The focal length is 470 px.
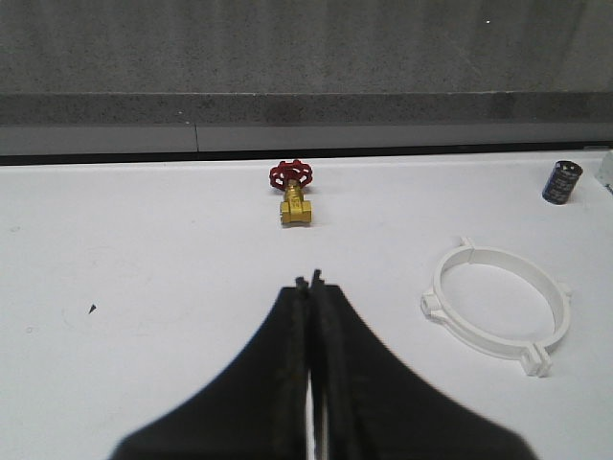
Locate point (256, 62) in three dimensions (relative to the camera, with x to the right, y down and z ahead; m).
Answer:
(-0.068, -0.193, 0.624)

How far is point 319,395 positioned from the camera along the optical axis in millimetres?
100

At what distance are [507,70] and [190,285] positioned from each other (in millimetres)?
508

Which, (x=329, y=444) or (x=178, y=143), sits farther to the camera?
(x=178, y=143)

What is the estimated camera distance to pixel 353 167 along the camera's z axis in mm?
624

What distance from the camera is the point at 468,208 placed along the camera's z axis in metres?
0.569

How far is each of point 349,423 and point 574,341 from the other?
0.440 meters

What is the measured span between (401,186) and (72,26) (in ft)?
1.689

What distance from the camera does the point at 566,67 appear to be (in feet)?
2.190

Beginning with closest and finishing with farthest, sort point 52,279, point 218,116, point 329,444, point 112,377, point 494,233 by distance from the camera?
point 329,444 < point 112,377 < point 52,279 < point 494,233 < point 218,116

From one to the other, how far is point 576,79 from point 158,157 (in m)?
0.570

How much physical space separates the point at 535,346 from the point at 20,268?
1.583ft

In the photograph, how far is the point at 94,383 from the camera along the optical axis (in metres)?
0.378

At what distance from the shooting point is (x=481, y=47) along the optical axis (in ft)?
2.335

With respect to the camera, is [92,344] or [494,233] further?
[494,233]

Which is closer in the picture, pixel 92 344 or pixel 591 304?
pixel 92 344

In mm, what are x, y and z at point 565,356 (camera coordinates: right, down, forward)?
(227, 130, 416)

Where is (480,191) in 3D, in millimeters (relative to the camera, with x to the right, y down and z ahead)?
(219, -22, 595)

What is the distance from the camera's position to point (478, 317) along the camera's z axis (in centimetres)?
44.6

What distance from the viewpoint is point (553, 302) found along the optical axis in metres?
0.460

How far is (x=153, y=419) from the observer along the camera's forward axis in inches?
13.80

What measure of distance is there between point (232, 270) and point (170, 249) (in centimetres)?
7.3

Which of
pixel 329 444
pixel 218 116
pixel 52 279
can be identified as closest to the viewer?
pixel 329 444
